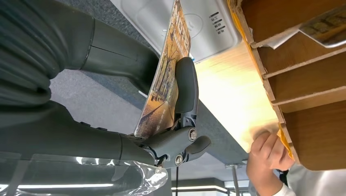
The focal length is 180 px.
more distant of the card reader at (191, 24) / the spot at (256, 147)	the spot at (256, 147)
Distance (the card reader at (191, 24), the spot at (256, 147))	38.2 cm
